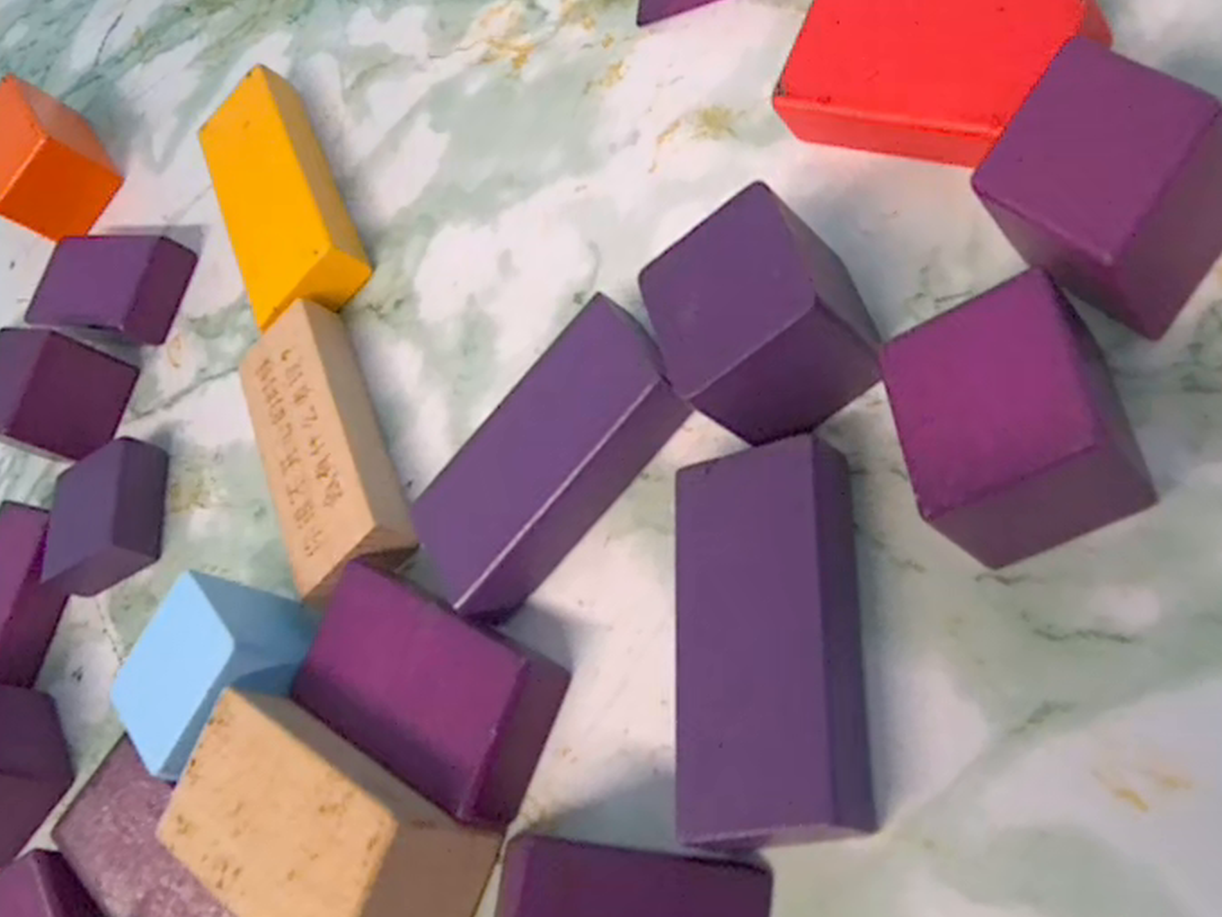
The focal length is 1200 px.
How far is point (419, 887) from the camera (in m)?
0.21
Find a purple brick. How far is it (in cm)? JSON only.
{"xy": [583, 421], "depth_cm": 23.6}
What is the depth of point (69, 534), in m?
0.31
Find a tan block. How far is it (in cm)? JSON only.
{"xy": [318, 847], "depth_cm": 20.7}
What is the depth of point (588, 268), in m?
0.27
